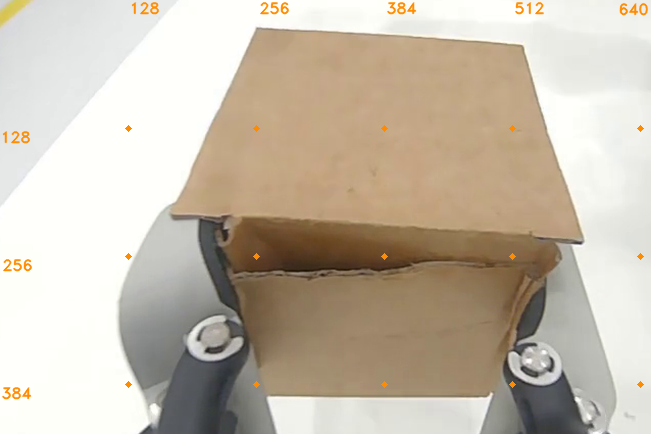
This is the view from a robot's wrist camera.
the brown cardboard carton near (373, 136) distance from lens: 4.5 in
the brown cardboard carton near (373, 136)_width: 3.2 in
